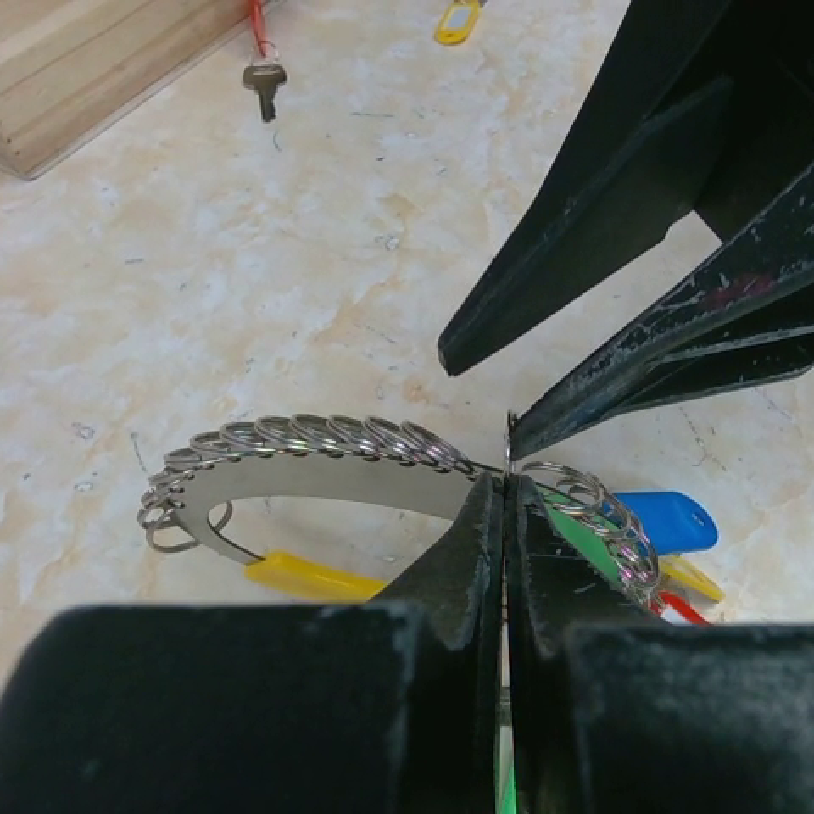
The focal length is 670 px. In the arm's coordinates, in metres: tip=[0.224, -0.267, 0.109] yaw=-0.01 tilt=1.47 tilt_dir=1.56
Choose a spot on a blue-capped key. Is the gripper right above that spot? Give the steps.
Blue-capped key: at (677, 524)
Going straight down, the gripper lands at: (507, 621)
Gap right in the picture ≈ 0.056 m
Gap up in the picture ≈ 0.023 m
Picture right, in the arm's axes = (cos(yaw), sin(yaw)) = (cos(-0.01), sin(-0.01)) = (1.000, -0.010)
Picture up, in the arm's axes = (-sin(yaw), cos(yaw)) = (0.010, 1.000)
Move = gap right * picture right + gap up * picture up = 0.056 * (1.000, -0.010) + 0.023 * (0.010, 1.000) = (0.056, 0.022) m
Goal = tip + move = (0.224, -0.267) + (0.056, 0.022) = (0.280, -0.245) m
Length of the move = sqrt(0.056^2 + 0.022^2) = 0.060 m
Lined up (within 0.02 m)? 0.060 >= 0.02, so no
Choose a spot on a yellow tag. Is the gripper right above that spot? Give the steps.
Yellow tag: at (458, 33)
Going straight down, the gripper lands at: (507, 621)
Gap right in the picture ≈ -0.035 m
Gap up in the picture ≈ 0.364 m
Picture right, in the arm's axes = (cos(yaw), sin(yaw)) = (cos(-0.01), sin(-0.01)) = (1.000, -0.010)
Picture up, in the arm's axes = (-sin(yaw), cos(yaw)) = (0.010, 1.000)
Move = gap right * picture right + gap up * picture up = -0.035 * (1.000, -0.010) + 0.364 * (0.010, 1.000) = (-0.031, 0.364) m
Goal = tip + move = (0.224, -0.267) + (-0.031, 0.364) = (0.193, 0.097) m
Length of the move = sqrt((-0.031)^2 + 0.364^2) = 0.365 m
Lined up (within 0.02 m)? 0.365 >= 0.02, so no
